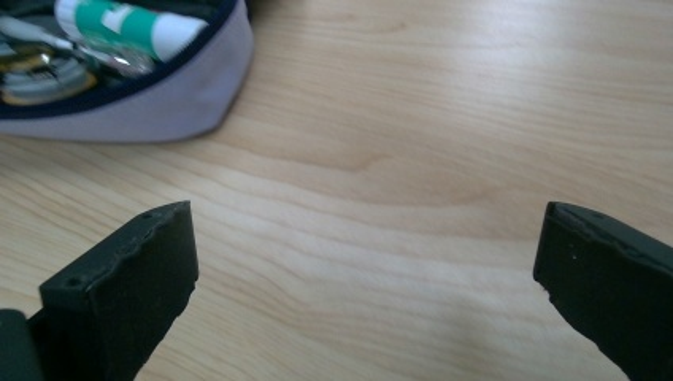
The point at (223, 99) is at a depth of 169 millimetres.
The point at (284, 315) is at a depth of 129 millimetres.
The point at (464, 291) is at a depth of 128 millimetres.
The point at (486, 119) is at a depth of 166 millimetres.
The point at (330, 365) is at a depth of 120 millimetres.
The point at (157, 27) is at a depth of 174 millimetres.
